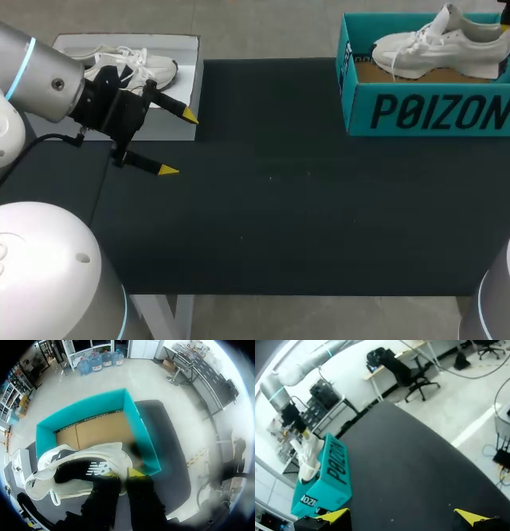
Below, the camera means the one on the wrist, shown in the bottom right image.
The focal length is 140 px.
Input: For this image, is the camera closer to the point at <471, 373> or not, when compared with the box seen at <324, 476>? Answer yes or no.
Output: no
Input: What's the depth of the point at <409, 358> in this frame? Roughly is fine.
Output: Looks like 296 centimetres.
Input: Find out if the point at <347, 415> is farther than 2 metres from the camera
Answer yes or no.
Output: yes
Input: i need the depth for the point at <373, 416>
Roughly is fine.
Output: Depth: 95 centimetres.
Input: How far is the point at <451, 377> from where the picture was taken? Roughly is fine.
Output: Approximately 227 centimetres.
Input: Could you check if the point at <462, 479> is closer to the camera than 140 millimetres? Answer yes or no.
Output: no
